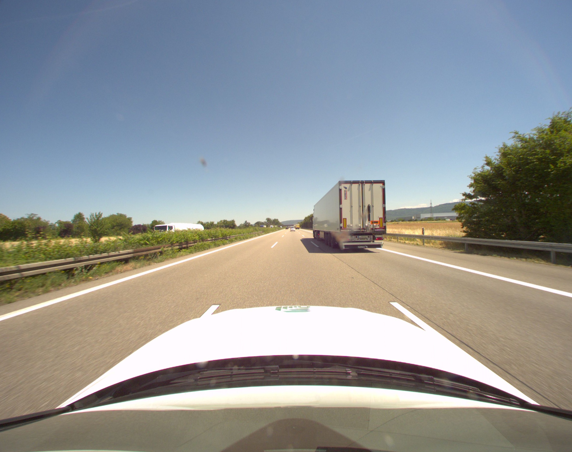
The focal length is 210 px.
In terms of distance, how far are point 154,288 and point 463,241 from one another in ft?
49.4

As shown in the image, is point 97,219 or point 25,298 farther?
point 97,219

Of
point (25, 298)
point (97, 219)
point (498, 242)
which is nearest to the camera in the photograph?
point (25, 298)

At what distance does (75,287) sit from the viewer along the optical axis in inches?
227

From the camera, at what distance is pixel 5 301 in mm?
4645

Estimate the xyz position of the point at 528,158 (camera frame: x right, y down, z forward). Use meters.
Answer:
(11.32, -3.12, 10.15)

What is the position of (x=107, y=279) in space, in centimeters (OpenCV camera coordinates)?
(-566, 167, 664)

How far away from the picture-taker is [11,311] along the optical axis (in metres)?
4.14

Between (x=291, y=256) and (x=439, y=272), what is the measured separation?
6208mm

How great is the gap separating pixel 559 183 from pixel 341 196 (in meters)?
9.42

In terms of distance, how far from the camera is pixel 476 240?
454 inches

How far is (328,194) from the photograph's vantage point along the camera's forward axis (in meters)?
15.7

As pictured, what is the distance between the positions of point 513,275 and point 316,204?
57.6ft

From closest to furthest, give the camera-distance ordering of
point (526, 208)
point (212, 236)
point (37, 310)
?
point (37, 310), point (526, 208), point (212, 236)

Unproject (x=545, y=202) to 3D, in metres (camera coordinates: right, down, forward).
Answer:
(11.97, -1.01, 10.04)

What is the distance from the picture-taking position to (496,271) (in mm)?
6792

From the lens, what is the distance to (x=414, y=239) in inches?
795

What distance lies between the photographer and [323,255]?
36.2 ft

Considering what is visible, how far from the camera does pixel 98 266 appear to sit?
288 inches

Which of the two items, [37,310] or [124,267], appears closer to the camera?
[37,310]

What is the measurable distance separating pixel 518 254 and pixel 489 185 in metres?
4.45

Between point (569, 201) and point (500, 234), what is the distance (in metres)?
2.86

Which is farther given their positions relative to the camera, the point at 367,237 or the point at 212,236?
the point at 212,236
